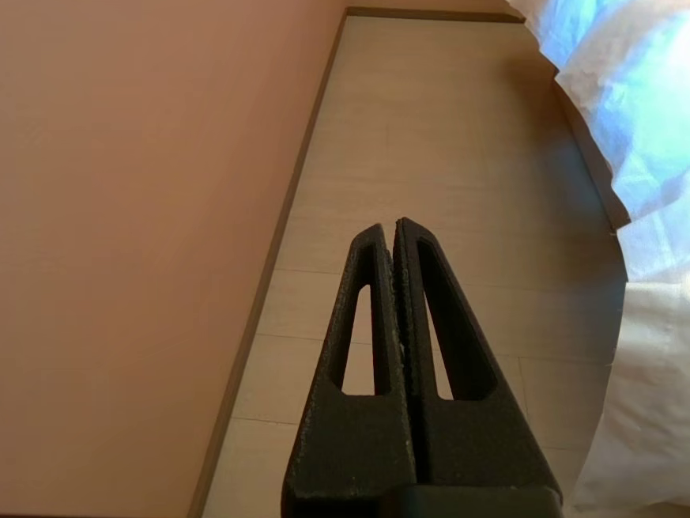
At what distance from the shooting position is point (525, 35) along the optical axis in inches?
88.46

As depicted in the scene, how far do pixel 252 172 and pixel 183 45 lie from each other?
14.89 inches

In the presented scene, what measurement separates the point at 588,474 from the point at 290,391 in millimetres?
542

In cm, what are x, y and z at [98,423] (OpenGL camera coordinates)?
(-25.6, -17.1, -53.4)

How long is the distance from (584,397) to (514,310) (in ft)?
0.791

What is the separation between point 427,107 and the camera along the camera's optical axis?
1.834 m

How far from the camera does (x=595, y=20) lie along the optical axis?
107.5 centimetres

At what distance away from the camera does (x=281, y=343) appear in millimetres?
1099

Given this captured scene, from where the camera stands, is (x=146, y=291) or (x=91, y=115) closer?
(x=91, y=115)

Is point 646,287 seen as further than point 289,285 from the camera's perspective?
No

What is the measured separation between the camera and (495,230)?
1374 mm

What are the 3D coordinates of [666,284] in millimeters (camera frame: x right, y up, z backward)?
(331, -26, -524)

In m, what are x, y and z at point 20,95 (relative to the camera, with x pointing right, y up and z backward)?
(-0.247, 0.125, -0.392)

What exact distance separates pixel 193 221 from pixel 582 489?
67.2cm

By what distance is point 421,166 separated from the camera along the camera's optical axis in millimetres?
1583

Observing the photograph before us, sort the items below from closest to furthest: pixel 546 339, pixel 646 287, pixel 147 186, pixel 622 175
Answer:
pixel 646 287, pixel 147 186, pixel 622 175, pixel 546 339

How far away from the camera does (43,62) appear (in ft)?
1.358

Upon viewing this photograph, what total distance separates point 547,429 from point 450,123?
3.638 ft

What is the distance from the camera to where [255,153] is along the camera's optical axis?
105.6cm

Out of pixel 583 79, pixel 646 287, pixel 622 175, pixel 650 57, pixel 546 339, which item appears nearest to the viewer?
pixel 646 287

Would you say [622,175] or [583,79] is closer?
[622,175]

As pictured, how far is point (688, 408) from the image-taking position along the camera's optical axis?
0.549 meters

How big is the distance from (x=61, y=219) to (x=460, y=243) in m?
1.044
